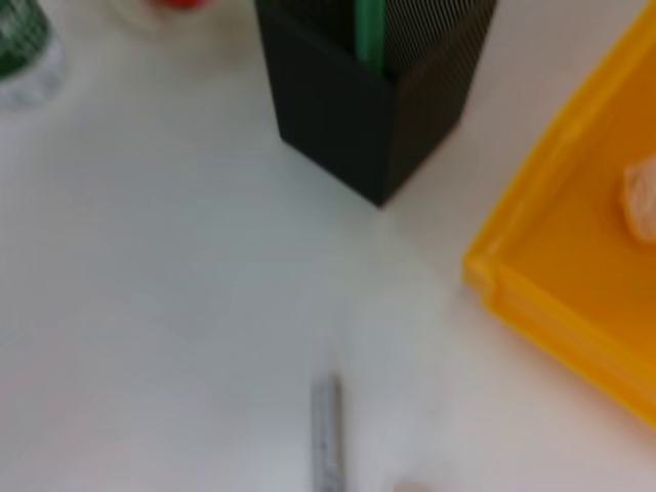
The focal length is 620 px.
proximity winner point <62, 189> vs point <103, 414> = point <103, 414>
proximity winner point <638, 407> vs point <328, 277> = point <638, 407>
camera depth of point <569, 417> (centimeters) = 28.1
point <627, 462> depth estimate (centimeters) = 27.4
sensor-to-point <602, 324> distance (centimeters) = 29.4
point <627, 462> to point <103, 414> dist (centimeters) = 23.5
dist point <328, 277> to point <569, 417> (centimeters) = 12.8
